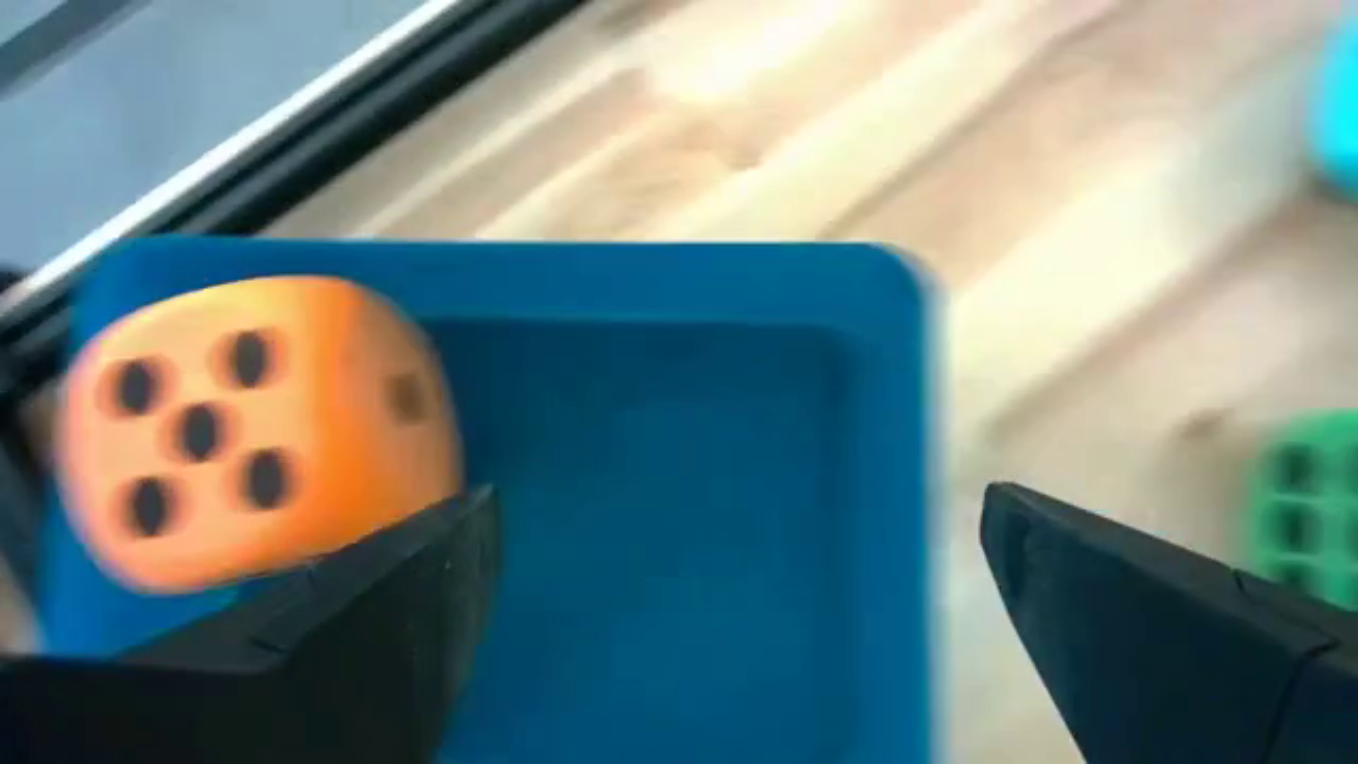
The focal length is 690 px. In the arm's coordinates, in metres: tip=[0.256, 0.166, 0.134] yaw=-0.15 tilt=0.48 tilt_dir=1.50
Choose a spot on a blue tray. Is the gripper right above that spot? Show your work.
Blue tray: pixel (690, 389)
Going straight down, the gripper lands at: (730, 491)
Gap right in the picture ≈ -0.015 m
Gap up in the picture ≈ 0.038 m
Picture right, in the arm's axes = (cos(yaw), sin(yaw)) = (cos(-0.15), sin(-0.15)) = (0.989, -0.149)
Picture up, in the arm's axes = (-sin(yaw), cos(yaw)) = (0.149, 0.989)
Move = gap right × picture right + gap up × picture up = -0.015 × (0.989, -0.149) + 0.038 × (0.149, 0.989) = (-0.009, 0.040) m
Goal = tip + move = (0.256, 0.166) + (-0.009, 0.040) = (0.247, 0.206) m
Distance to move = √((-0.009)² + 0.040²) = 0.041 m
Lined up (within 0.02 m)? 0.041 ≥ 0.02, so no
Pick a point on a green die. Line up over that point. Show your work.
Green die: pixel (1299, 506)
Going straight down, the gripper lands at: (730, 491)
Gap right in the picture ≈ 0.186 m
Gap up in the picture ≈ -0.006 m
Picture right, in the arm's axes = (cos(yaw), sin(yaw)) = (cos(-0.15), sin(-0.15)) = (0.989, -0.149)
Picture up, in the arm's axes = (-sin(yaw), cos(yaw)) = (0.149, 0.989)
Move = gap right × picture right + gap up × picture up = 0.186 × (0.989, -0.149) + (-0.006) × (0.149, 0.989) = (0.183, -0.034) m
Goal = tip + move = (0.256, 0.166) + (0.183, -0.034) = (0.439, 0.132) m
Distance to move = √(0.183² + (-0.034)²) = 0.186 m
Lined up already (within 0.02 m)? 0.186 ≥ 0.02, so no
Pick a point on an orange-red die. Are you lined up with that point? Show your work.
Orange-red die: pixel (257, 427)
Going straight down, the gripper lands at: (730, 491)
Gap right in the picture ≈ -0.126 m
Gap up in the picture ≈ 0.018 m
Picture right, in the arm's axes = (cos(yaw), sin(yaw)) = (cos(-0.15), sin(-0.15)) = (0.989, -0.149)
Picture up, in the arm's axes = (-sin(yaw), cos(yaw)) = (0.149, 0.989)
Move = gap right × picture right + gap up × picture up = -0.126 × (0.989, -0.149) + 0.018 × (0.149, 0.989) = (-0.122, 0.037) m
Goal = tip + move = (0.256, 0.166) + (-0.122, 0.037) = (0.134, 0.203) m
Distance to move = √((-0.122)² + 0.037²) = 0.127 m
Lined up (within 0.02 m)? 0.127 ≥ 0.02, so no
